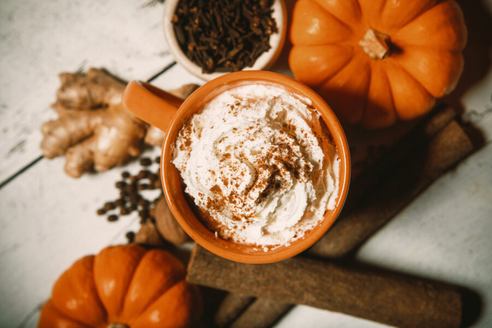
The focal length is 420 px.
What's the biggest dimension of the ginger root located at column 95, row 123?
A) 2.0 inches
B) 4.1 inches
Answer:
B
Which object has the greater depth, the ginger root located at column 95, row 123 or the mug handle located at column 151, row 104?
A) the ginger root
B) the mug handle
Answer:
A
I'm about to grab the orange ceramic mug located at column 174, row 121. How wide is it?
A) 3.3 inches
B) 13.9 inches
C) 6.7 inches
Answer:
A
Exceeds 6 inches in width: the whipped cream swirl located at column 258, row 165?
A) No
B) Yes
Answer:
A
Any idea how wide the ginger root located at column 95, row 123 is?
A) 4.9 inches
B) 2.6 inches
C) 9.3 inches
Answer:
B
